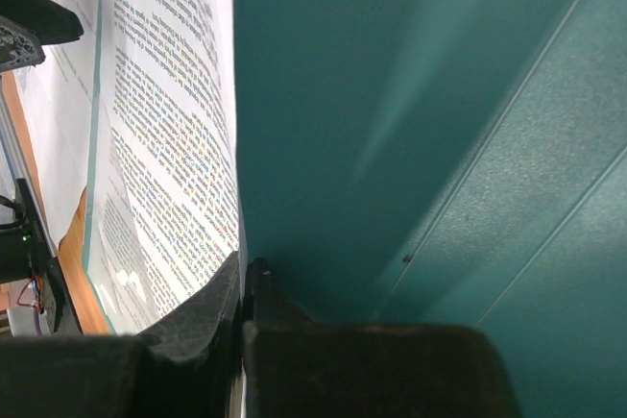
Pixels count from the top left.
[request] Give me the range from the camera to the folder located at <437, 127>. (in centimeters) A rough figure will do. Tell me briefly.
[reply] The z-distance from the camera to the folder located at <437, 127> is 9 centimetres.
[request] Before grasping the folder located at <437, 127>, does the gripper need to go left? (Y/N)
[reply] N
